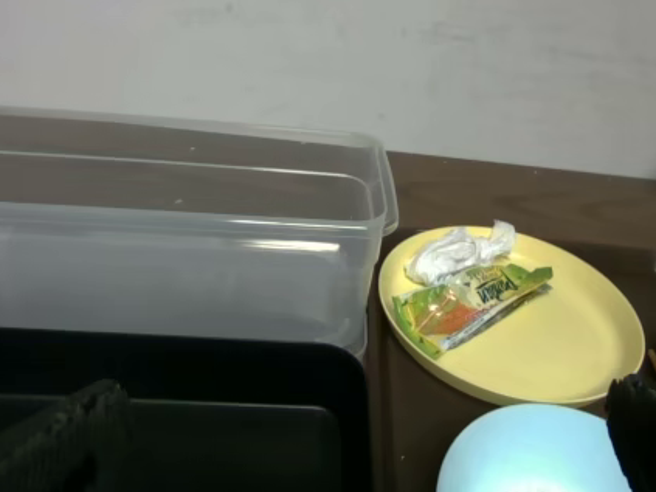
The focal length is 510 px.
(1) In a 1x2 grid whose cells are indexed by increasing x, which cell contains the round yellow plate located at (x=551, y=356), column 1 or column 0?
A. column 1
B. column 0
Solution: A.
(2) Would it be wrong to say the part of the round yellow plate located at (x=551, y=356) is in the left half of the picture?
A. no
B. yes
Solution: B.
